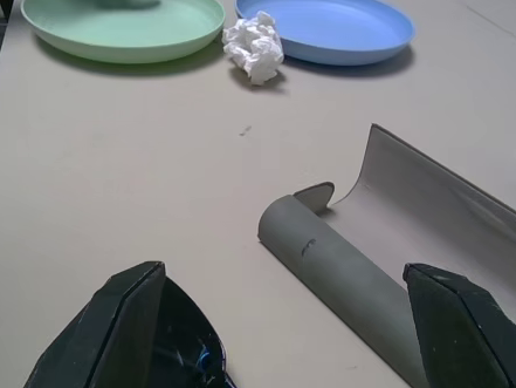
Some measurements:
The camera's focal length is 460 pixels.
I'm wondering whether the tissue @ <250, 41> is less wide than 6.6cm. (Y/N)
Y
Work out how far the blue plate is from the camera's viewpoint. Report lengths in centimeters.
Approx. 50.7cm
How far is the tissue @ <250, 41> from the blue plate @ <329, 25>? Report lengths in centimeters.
Approx. 16.0cm
